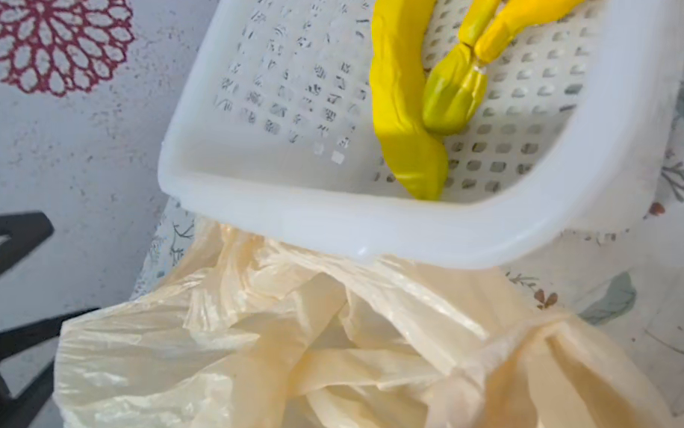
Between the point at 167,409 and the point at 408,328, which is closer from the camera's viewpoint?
the point at 408,328

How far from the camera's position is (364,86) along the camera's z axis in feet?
1.067

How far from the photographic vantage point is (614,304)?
0.173 m

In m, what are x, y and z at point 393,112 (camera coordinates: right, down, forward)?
(0.029, -0.050, 0.264)

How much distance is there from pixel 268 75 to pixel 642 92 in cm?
24.4

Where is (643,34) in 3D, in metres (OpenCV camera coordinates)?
(0.059, -0.033, 0.087)

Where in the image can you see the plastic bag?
(257, 369)

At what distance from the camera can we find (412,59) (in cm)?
28.9

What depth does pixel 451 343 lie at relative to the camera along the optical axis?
126 millimetres

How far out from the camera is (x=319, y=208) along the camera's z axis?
0.158 m

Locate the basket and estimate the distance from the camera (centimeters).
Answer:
(645, 75), 8.5 centimeters

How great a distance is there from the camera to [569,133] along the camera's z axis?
0.304 feet

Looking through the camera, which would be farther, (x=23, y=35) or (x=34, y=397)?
(x=23, y=35)

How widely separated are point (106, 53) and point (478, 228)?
64.9cm

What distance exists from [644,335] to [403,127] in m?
0.148

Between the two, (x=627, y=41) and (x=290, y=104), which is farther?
(x=290, y=104)

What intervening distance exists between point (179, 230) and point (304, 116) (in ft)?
0.971

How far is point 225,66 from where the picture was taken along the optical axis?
0.968 ft

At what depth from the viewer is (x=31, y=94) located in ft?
2.045
